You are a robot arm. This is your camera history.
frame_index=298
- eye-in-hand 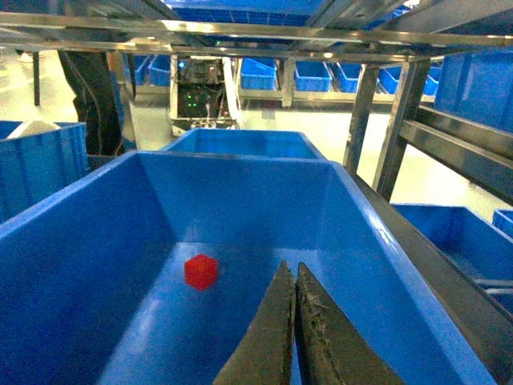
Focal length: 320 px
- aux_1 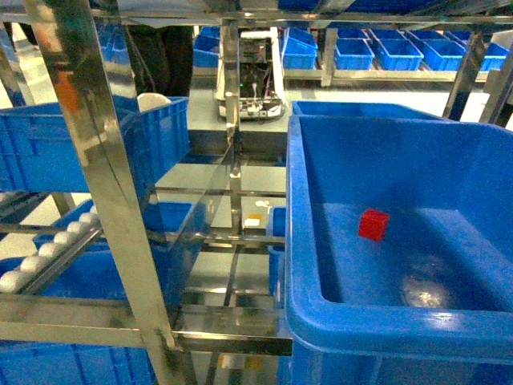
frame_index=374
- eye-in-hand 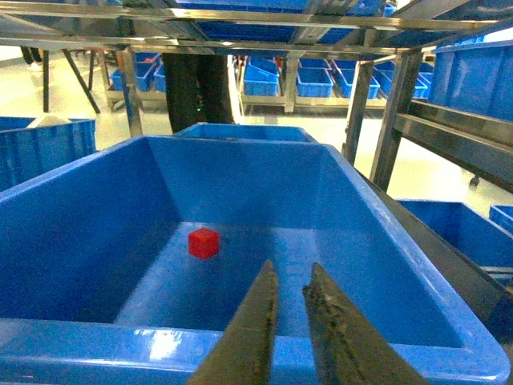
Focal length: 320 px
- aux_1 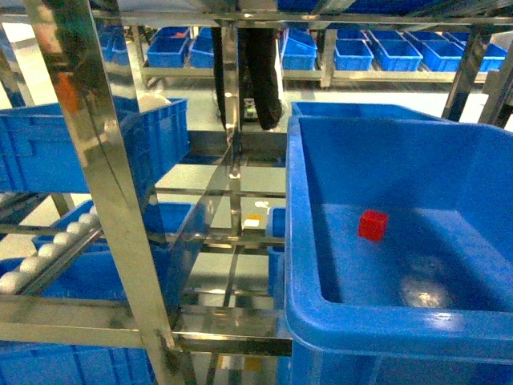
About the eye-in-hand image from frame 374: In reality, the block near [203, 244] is 2 inches wide.
